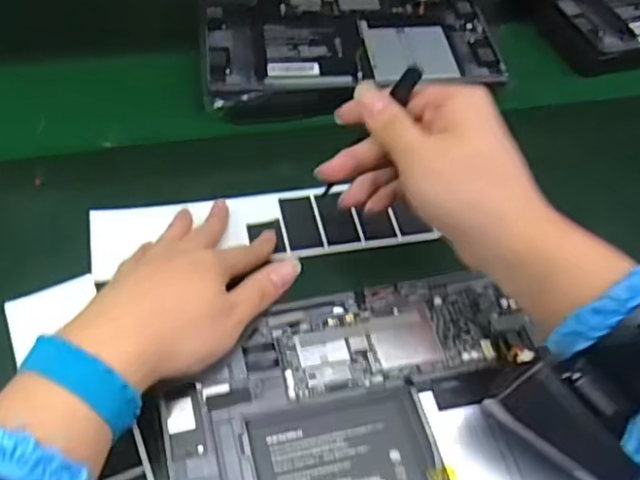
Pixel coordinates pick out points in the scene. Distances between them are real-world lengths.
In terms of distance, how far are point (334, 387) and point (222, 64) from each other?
30.1 cm

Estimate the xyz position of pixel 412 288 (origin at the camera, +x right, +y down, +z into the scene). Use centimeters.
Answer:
(5.6, 3.0, 38.8)

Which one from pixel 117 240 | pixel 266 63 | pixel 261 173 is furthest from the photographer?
pixel 266 63

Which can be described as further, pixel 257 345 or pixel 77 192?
pixel 77 192

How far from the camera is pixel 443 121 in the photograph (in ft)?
1.095

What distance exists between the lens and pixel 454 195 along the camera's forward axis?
0.315 m

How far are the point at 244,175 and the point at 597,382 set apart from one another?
283 millimetres

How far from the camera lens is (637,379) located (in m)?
0.291

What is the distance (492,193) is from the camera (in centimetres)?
30.8

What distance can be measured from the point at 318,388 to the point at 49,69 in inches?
17.52

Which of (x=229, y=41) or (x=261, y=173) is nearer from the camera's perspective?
(x=261, y=173)

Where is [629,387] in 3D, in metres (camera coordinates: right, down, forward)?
(0.141, 0.068, 0.293)

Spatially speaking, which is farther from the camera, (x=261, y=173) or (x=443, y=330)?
(x=261, y=173)

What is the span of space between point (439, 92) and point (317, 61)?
21.2cm

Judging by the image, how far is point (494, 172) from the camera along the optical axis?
0.307m

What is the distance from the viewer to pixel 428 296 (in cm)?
38.7

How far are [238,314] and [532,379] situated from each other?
0.505 feet

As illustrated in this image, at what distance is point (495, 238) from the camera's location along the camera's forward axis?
31.5 cm

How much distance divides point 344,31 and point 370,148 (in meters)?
0.243

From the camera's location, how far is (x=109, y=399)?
0.273m

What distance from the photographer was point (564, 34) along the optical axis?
1.981 ft

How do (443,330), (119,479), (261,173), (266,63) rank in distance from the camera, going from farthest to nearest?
(266,63)
(261,173)
(443,330)
(119,479)

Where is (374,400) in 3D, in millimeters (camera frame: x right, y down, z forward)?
(29, 90, 345)
